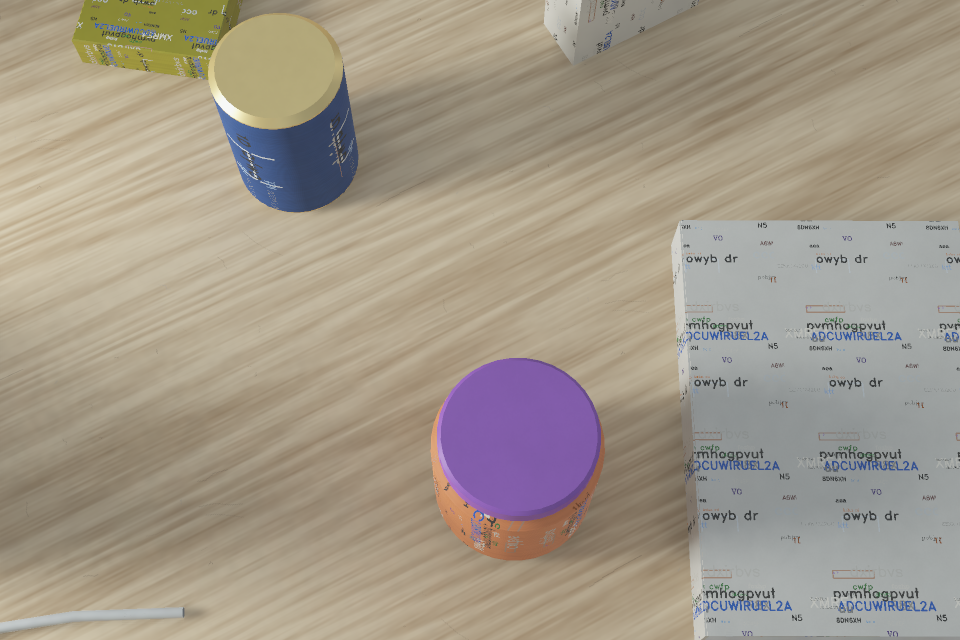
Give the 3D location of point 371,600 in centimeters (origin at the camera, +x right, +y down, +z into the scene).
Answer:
(-5.9, 15.4, 70.5)

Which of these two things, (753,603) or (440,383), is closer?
(753,603)

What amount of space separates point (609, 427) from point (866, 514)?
0.488ft

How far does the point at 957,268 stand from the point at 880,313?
0.182 feet

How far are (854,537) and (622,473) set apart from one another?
0.13 meters

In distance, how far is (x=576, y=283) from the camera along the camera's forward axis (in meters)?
0.78

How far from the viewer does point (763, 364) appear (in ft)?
2.36

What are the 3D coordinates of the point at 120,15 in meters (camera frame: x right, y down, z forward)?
(-0.227, -0.192, 0.813)

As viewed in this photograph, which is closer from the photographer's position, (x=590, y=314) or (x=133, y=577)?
(x=133, y=577)

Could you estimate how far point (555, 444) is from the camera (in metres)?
0.63

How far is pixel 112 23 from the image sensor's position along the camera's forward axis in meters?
0.81

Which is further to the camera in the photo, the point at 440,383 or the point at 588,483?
the point at 440,383

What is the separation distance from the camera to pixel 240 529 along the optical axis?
71.9 centimetres

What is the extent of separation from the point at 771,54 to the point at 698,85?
0.05 m

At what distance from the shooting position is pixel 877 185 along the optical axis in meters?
0.80

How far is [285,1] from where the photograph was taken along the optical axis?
84.8 centimetres

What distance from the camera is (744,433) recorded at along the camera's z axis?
2.312 ft
